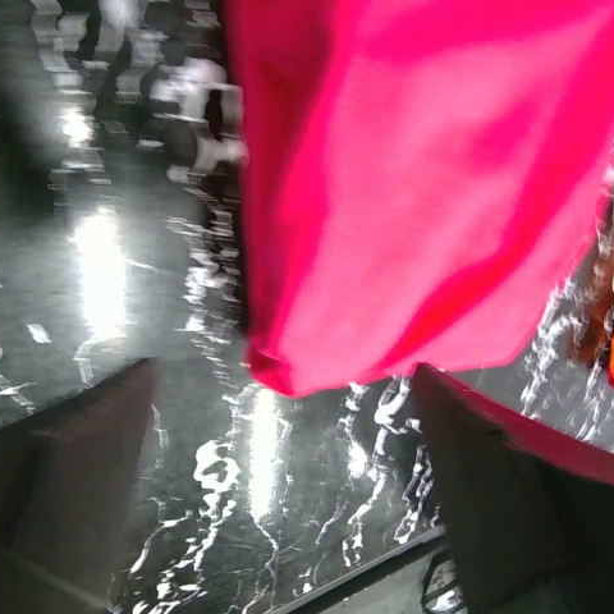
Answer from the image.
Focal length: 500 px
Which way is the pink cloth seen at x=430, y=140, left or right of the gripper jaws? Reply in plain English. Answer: The pink cloth seen at x=430, y=140 lies to the gripper's right.
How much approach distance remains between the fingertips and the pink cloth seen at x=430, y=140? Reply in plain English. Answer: In the gripper's forward direction, the gap from the tips to the pink cloth seen at x=430, y=140 measures 8.5 centimeters.
